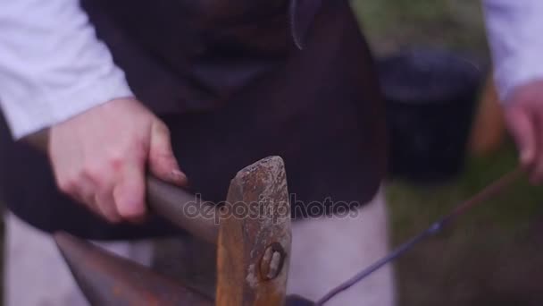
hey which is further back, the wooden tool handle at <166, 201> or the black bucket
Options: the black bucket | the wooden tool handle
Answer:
the black bucket
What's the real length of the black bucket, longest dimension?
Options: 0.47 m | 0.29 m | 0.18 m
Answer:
0.29 m
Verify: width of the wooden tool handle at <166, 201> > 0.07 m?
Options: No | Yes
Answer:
No
